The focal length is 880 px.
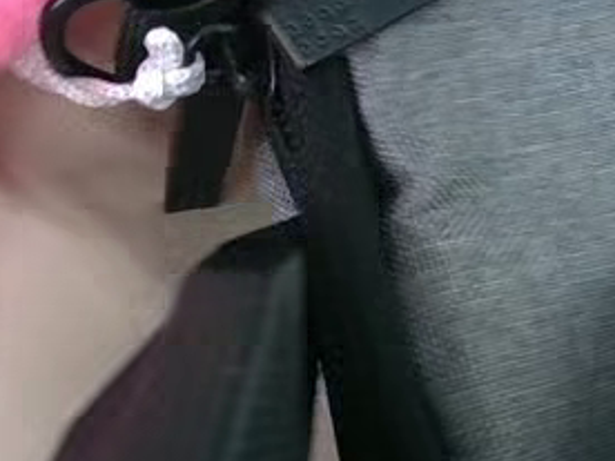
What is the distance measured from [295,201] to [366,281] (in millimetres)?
14

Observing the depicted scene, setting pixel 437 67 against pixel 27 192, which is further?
pixel 27 192

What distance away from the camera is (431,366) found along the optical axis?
8.8 centimetres

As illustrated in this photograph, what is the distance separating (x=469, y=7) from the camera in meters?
0.10

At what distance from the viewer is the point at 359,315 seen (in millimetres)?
87

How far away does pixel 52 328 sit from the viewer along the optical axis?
0.13 meters

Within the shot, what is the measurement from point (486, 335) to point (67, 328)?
0.07 meters

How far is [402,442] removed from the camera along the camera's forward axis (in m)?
0.09

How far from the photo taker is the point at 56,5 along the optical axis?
0.354ft

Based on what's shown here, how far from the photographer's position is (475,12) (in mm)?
98

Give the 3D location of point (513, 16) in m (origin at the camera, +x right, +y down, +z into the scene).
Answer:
(0.024, -0.025, 0.098)

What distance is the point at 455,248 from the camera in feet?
0.30

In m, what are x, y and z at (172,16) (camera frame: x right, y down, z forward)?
(-0.015, -0.025, 0.104)

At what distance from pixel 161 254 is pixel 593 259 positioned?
7.0cm

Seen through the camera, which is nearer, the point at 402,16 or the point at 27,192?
the point at 402,16

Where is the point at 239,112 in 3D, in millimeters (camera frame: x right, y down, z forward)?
(-8, -15, 111)

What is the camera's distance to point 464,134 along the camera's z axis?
94mm

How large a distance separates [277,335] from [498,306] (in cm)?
2.5

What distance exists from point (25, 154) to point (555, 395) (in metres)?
0.09
